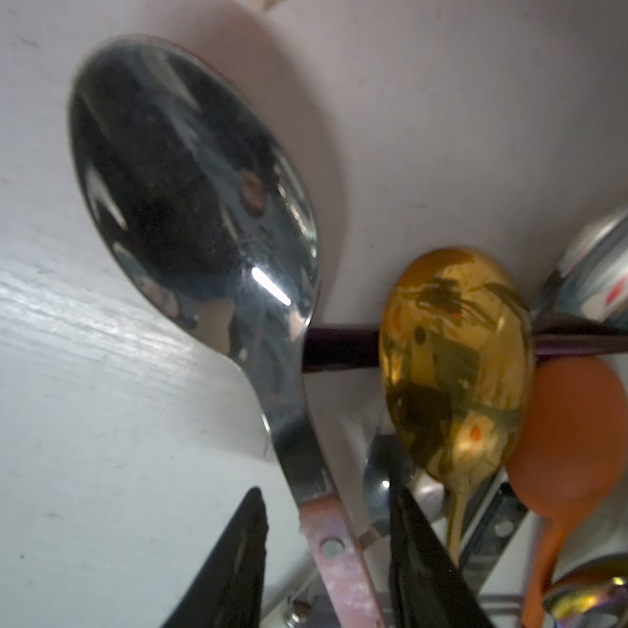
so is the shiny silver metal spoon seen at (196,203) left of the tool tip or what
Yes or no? Yes.
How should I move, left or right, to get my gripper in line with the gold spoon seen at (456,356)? Right.
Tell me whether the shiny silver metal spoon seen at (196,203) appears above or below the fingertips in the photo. Above.
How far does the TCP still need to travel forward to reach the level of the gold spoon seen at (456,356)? 0.7cm.
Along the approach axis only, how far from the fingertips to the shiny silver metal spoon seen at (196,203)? 0.6cm.
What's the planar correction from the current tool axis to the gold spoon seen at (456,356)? 3.0cm to the right; 3.9cm up.
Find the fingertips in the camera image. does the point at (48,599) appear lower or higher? Lower.
